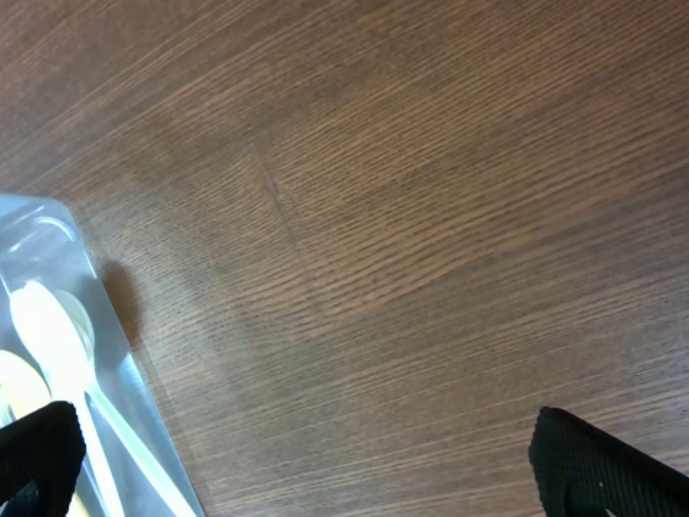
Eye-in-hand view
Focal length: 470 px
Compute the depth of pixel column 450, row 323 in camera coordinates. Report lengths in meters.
about 0.226 meters
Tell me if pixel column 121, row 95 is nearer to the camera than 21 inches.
yes
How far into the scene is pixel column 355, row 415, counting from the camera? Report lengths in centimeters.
about 23.9 centimeters
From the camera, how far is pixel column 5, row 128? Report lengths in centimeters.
about 26.3 centimeters
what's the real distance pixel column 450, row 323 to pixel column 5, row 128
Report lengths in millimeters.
about 280 millimeters
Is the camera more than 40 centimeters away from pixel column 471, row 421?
no
